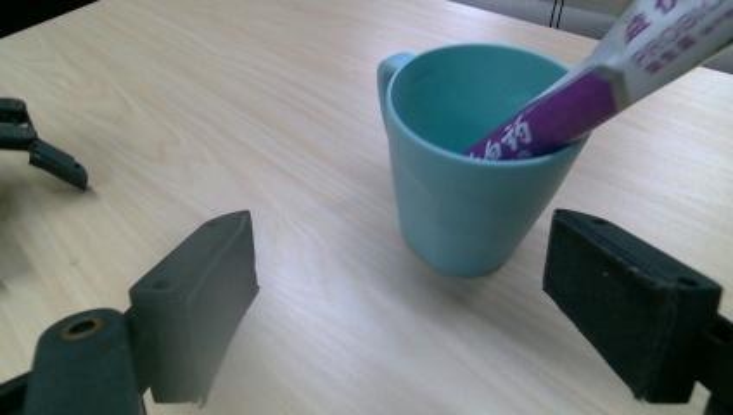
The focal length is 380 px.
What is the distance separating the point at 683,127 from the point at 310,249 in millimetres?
295

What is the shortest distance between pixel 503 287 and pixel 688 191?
151mm

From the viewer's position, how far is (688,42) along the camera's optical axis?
0.295 feet

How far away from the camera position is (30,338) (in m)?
0.212

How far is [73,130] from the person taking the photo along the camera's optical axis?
0.336 meters

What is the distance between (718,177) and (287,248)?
0.954 ft

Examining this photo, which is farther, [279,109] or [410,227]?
[279,109]

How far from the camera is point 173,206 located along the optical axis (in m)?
0.268

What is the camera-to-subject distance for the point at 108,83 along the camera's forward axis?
0.383 m

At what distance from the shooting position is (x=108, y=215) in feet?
0.877

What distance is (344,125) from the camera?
312mm

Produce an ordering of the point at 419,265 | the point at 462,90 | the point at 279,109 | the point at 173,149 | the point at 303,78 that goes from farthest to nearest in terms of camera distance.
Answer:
the point at 303,78 → the point at 279,109 → the point at 173,149 → the point at 419,265 → the point at 462,90

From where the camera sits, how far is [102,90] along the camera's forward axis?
14.81 inches

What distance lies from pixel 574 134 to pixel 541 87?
69 millimetres

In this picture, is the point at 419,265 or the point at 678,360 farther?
the point at 419,265

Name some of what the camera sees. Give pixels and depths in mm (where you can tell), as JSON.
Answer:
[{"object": "sachet", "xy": [595, 82], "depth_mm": 108}, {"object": "mug", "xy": [474, 156]}]

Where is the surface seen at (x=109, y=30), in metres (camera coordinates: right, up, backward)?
(-0.319, 0.220, -0.464)

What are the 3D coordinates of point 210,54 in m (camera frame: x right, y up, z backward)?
(-0.169, 0.166, -0.406)
